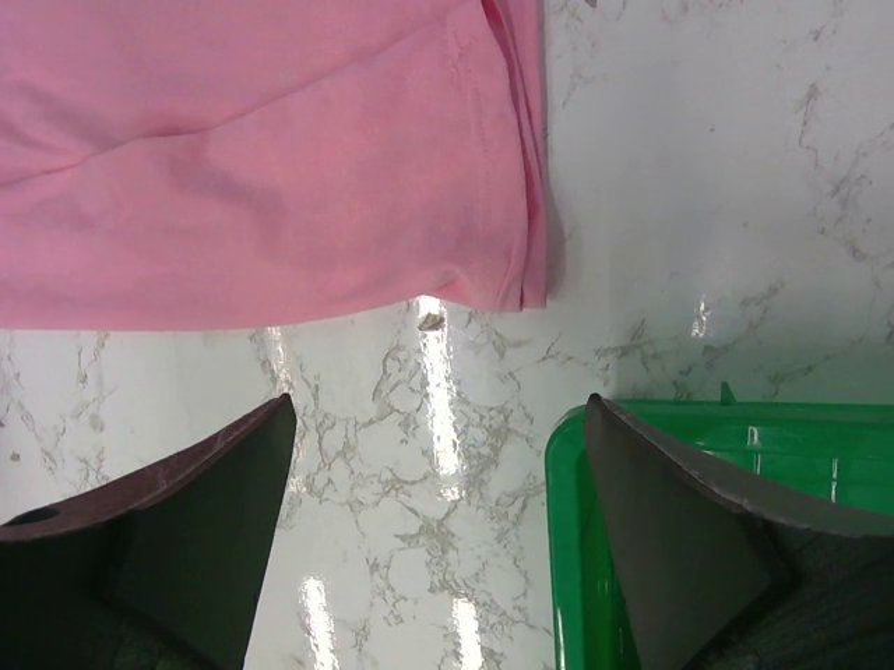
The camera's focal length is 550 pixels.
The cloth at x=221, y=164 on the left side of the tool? yes
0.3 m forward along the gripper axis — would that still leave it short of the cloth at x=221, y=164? no
